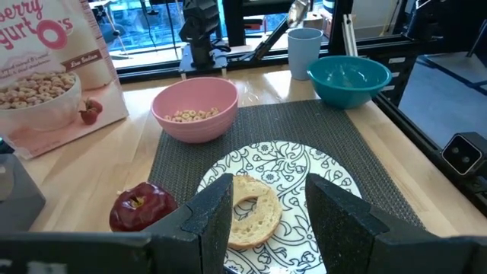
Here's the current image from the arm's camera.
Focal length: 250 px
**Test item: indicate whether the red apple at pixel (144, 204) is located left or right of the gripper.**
left

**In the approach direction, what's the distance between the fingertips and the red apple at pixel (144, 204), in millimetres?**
120 mm

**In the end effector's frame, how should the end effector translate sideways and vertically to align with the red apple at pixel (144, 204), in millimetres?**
115 mm left and 95 mm down

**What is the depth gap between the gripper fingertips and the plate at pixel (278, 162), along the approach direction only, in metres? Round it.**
0.25 m

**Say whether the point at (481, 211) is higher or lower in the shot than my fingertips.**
lower

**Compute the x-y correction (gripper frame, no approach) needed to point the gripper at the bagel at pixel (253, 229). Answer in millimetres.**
2 mm left and 138 mm down

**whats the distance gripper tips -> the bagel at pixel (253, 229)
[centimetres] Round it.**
19 cm

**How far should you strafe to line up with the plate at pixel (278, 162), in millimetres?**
38 mm right

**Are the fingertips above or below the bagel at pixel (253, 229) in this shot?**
above

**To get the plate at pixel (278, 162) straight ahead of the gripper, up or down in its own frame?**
down

